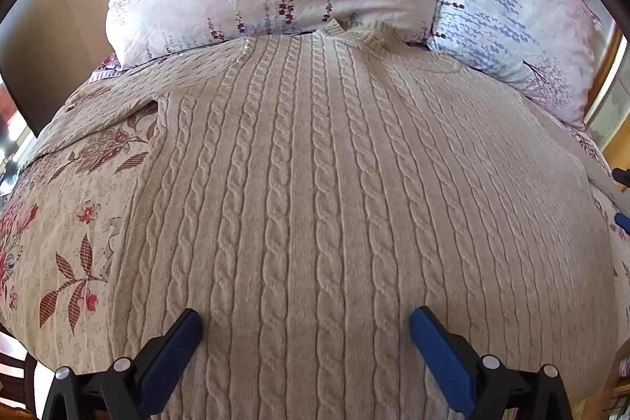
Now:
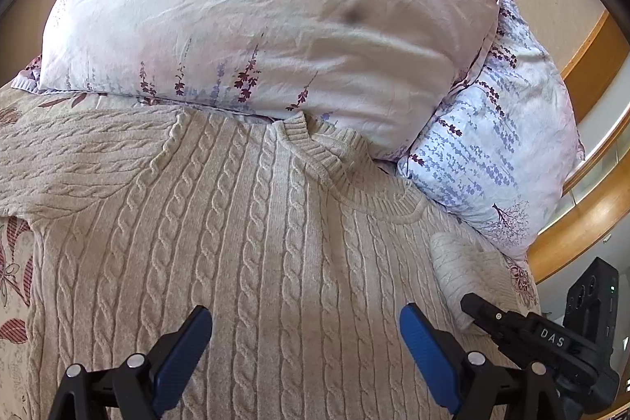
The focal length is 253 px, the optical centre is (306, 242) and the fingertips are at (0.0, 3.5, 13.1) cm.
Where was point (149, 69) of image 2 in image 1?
[214, 21]
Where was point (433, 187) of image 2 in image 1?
[462, 53]
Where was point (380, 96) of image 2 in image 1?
out of view
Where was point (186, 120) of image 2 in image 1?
[253, 41]
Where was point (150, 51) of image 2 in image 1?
[212, 9]
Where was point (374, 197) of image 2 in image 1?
[409, 59]
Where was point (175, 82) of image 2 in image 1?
[236, 24]
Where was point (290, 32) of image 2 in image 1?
out of view
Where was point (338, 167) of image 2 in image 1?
[370, 40]
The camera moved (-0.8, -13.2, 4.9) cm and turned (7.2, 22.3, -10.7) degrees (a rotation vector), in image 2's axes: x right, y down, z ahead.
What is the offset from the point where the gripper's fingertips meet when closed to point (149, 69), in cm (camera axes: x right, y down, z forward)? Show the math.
Match in image 1: (214, 21)
Lens distortion: too large to triangulate
Depth by eye ≈ 15.2 cm
Right of the camera ≈ -14.0 cm
Down from the camera ≈ -15.3 cm
From the fingertips = (right, down, depth) - fingertips = (-14.0, -15.3, 15.2) - (0.0, 3.5, 13.1) = (-14.0, -18.8, 2.1) cm
Is that point where the fingertips would close? no
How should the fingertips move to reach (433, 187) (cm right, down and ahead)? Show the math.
Match in image 1: (462, 53)
Lens distortion: too large to triangulate
Depth by eye ≈ 29.9 cm
Right of the camera ≈ 16.8 cm
Down from the camera ≈ -7.2 cm
From the fingertips = (right, down, depth) - fingertips = (16.8, -7.2, 29.9) - (0.0, 3.5, 13.1) = (16.8, -10.7, 16.8) cm
Is that point where the fingertips would close? no
